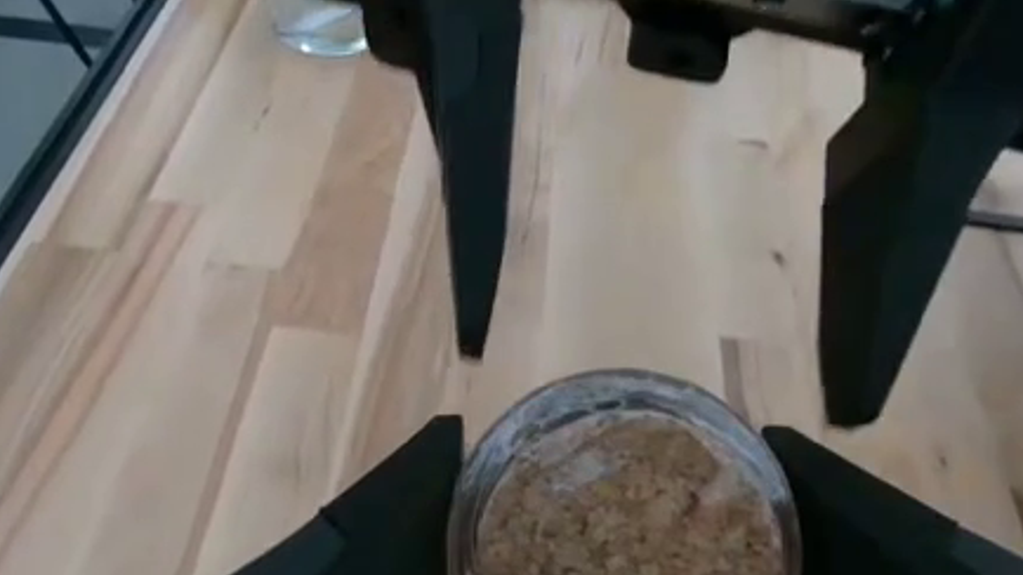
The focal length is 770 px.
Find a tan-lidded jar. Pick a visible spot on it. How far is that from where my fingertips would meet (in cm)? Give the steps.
Where the fingertips would meet: pixel (617, 457), depth ≈ 10.9 cm
Tan-lidded jar: pixel (621, 533), depth ≈ 7.5 cm
Ahead = object depth - fingertip depth = 7.5 - 10.9 = -3.4 cm
Right of the fingertips ≈ -0.3 cm
Down from the fingertips ≈ 0.2 cm
Total distance = √(ahead² + right² + down²) = √((-3.4)² + (-0.3)² + 0.2²) = 3.4 cm
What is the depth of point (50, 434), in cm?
33.1
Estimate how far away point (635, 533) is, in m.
0.075
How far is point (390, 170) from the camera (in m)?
0.443
